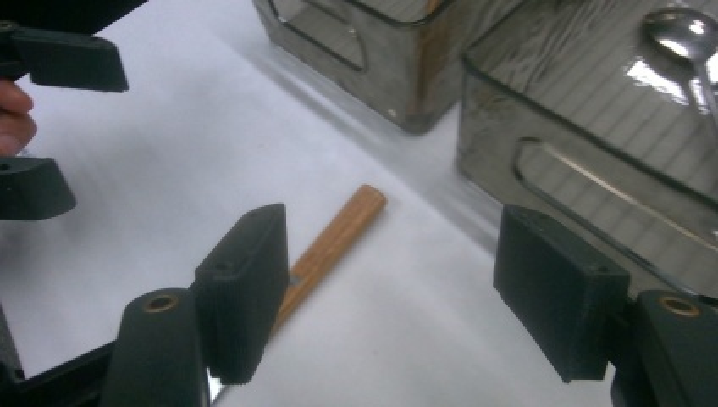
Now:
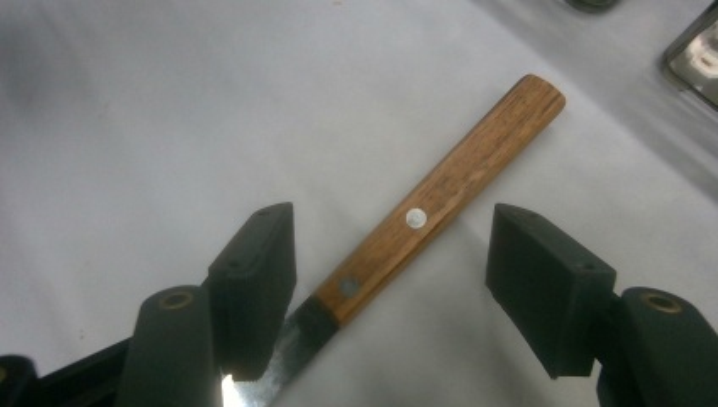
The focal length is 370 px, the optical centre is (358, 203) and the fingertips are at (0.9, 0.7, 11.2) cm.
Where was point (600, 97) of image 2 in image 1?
[420, 189]
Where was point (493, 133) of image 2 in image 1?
[341, 223]
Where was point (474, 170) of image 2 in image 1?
[329, 248]
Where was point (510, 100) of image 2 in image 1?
[351, 202]
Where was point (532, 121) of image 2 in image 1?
[363, 213]
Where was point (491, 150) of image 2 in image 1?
[339, 234]
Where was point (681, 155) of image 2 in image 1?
[468, 222]
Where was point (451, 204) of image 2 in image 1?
[314, 270]
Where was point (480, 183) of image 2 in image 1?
[333, 256]
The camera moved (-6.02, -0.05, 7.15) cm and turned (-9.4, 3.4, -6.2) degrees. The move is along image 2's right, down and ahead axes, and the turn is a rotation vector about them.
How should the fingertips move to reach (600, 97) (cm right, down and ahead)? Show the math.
Match in image 1: (420, 189)
Lens distortion: small
Corrected for the turn = (420, 189) rotated by (9.4, -3.4, 6.2) degrees = (403, 133)
Shift in x = 403 - 600 = -197 px
Pixels from centre = 403 - 358 = 45 px
Depth = (focal length * move right - pixels from centre * move ahead) / shift = (370 * (-6.02) - 45 * 7.15) / (-197) = (-2227.4 - 321.75) / (-197) = -2549.15 / (-197) = 12.9 cm
Right of the camera = (x - centre x) * depth / focal length = (600 - 358) * 12.9 / 370 = 8.4 cm
Down from the camera = (y - centre y) * depth / focal length = (97 - 203) * 12.9 / 370 = -3.7 cm
From the fingertips = (right, down, depth) - fingertips = (8.4, -3.7, 12.9) - (0.9, 0.7, 11.2) = (7.5, -4.4, 1.7) cm
Would the fingertips close on that exact spot? no
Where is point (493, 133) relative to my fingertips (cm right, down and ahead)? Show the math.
Match in image 1: (341, 223)
Lens distortion: small
Corrected for the turn = (341, 223) rotated by (9.4, -3.4, 6.2) degrees = (320, 159)
Shift in x = 320 - 493 = -173 px
Pixels from centre = 320 - 358 = -38 px
Depth = (focal length * move right - pixels from centre * move ahead) / shift = (370 * (-6.02) - (-38) * 7.15) / (-173) = (-2227.4 - (-271.7)) / (-173) = -1955.7 / (-173) = 11.3 cm
Right of the camera = (x - centre x) * depth / focal length = (493 - 358) * 11.3 / 370 = 4.1 cm
Down from the camera = (y - centre y) * depth / focal length = (133 - 203) * 11.3 / 370 = -2.1 cm
From the fingertips = (right, down, depth) - fingertips = (4.1, -2.1, 11.3) - (0.9, 0.7, 11.2) = (3.2, -2.8, 0.1) cm
Would the fingertips close on that exact spot? no
